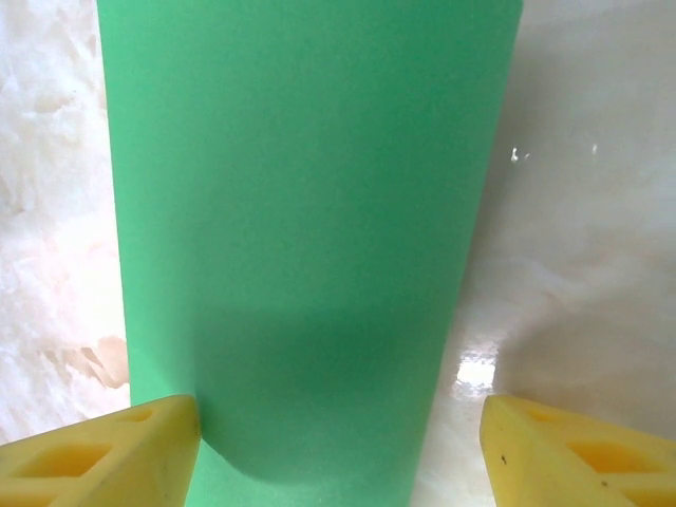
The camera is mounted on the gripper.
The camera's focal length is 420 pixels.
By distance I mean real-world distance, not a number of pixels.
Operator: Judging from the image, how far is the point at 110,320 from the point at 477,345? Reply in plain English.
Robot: Roughly 14.3 cm in a straight line.
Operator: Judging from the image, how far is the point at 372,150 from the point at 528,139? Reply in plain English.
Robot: Roughly 3.4 cm in a straight line.
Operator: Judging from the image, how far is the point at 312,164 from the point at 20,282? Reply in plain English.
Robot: Roughly 19.1 cm in a straight line.
